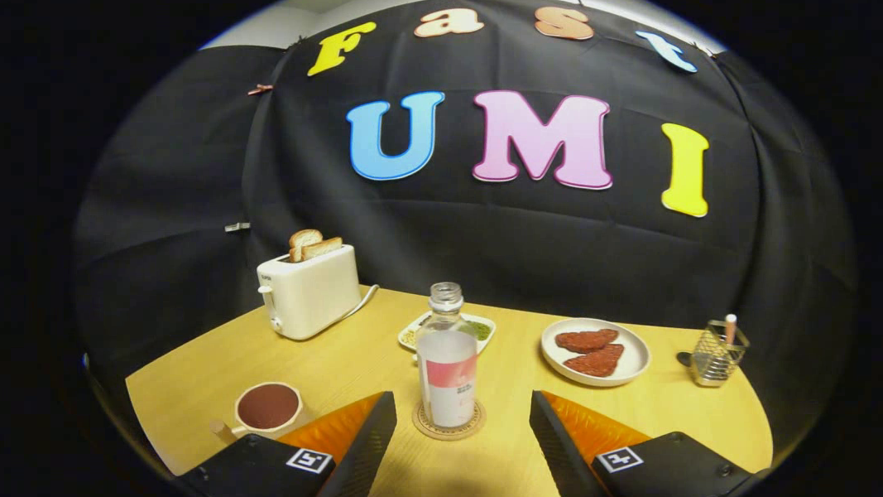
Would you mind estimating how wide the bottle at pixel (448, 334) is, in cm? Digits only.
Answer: 5.3
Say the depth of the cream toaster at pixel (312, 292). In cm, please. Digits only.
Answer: 46.7
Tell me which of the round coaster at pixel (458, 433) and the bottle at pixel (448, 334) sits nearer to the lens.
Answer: bottle
